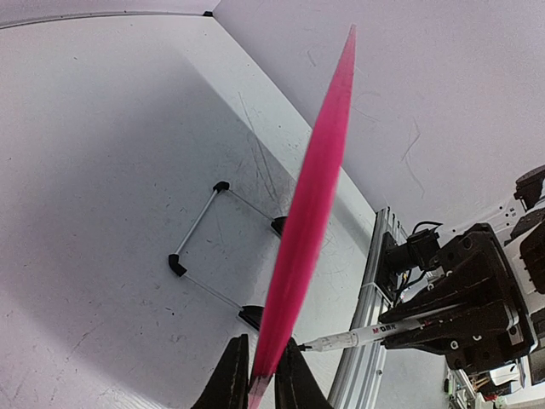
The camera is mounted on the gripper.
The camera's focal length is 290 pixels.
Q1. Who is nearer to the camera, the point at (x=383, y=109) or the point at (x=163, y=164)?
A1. Between the point at (x=163, y=164) and the point at (x=383, y=109), the nearer to the camera turns out to be the point at (x=163, y=164).

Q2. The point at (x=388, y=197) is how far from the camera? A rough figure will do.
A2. Seen from the camera, the point at (x=388, y=197) lies at a depth of 752 mm.

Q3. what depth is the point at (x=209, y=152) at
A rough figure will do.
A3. The point at (x=209, y=152) appears at a camera distance of 423 mm.

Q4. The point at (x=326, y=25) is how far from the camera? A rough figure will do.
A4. From the lens, the point at (x=326, y=25) is about 615 mm away.

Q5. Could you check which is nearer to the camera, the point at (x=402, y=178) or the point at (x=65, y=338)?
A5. Between the point at (x=65, y=338) and the point at (x=402, y=178), the nearer to the camera turns out to be the point at (x=65, y=338).

